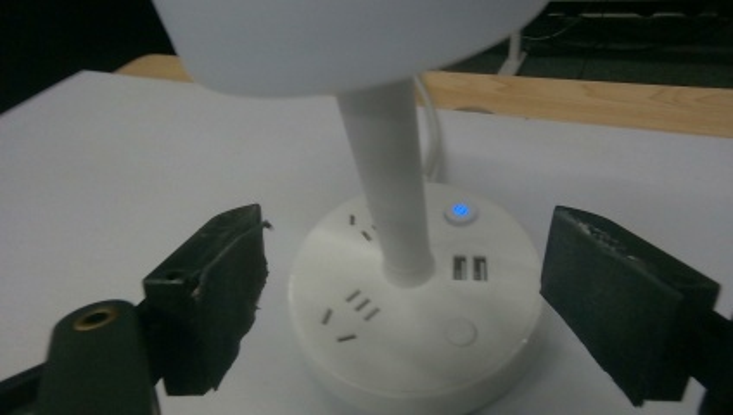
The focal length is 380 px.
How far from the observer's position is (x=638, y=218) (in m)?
0.205

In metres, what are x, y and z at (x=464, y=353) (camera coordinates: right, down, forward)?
(0.037, 0.055, 0.141)

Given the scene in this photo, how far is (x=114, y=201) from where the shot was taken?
299mm

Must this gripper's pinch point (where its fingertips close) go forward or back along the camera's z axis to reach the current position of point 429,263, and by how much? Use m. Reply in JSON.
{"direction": "forward", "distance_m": 0.051}

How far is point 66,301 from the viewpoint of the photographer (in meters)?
0.233

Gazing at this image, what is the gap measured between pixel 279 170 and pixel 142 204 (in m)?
0.109

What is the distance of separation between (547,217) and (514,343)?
101 mm

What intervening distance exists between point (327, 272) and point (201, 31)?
0.125 meters

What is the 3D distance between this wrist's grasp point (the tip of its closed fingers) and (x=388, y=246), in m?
0.041

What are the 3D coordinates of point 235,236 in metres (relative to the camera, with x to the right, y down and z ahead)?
(-0.027, 0.006, 0.079)

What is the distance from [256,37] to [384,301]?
4.76 inches

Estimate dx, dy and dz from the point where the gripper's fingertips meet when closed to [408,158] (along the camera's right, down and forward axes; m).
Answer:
(0.005, -0.022, 0.007)

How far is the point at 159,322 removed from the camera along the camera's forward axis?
0.065m

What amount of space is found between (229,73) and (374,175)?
0.060 meters

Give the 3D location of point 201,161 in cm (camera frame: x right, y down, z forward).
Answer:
(-13.9, -3.8, 31.7)

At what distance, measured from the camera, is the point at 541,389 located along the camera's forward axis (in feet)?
0.513

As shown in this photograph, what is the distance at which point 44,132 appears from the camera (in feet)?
1.353

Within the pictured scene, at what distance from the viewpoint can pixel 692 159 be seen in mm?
228

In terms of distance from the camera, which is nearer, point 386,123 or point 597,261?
point 597,261

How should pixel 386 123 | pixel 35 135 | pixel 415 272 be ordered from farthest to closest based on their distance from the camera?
1. pixel 35 135
2. pixel 415 272
3. pixel 386 123

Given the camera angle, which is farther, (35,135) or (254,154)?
(35,135)

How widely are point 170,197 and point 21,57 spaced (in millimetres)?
507

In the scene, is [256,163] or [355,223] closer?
[355,223]

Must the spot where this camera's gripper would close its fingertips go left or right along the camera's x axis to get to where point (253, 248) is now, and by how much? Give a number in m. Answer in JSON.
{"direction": "left", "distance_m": 0.034}

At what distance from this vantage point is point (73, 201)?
30.9 cm

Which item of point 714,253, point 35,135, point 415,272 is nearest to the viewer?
point 415,272

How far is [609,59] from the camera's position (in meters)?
1.400
